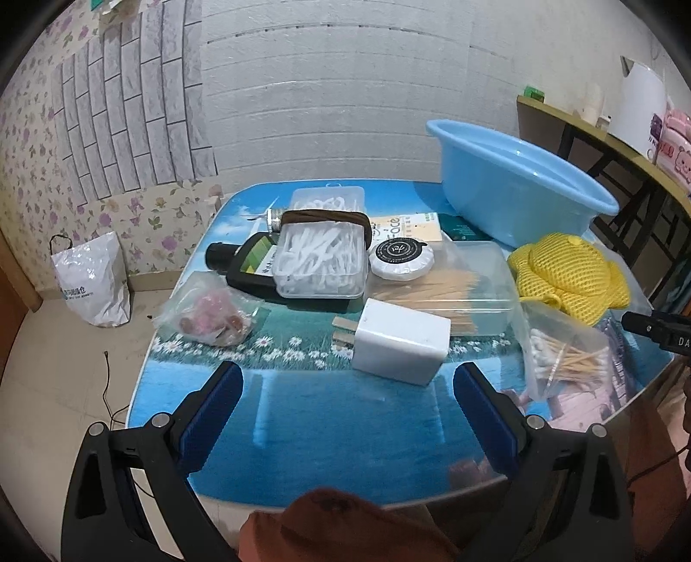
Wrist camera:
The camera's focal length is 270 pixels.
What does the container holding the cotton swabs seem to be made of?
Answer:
Clear plastic
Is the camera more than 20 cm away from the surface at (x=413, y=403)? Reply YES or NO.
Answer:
NO
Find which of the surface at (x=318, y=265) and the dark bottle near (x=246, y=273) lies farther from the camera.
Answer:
The dark bottle near (x=246, y=273)
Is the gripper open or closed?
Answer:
The gripper is open.
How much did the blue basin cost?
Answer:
I can't tell the blue basin's price from the photo.
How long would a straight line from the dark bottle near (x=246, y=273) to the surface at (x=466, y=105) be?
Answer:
~76.1 cm
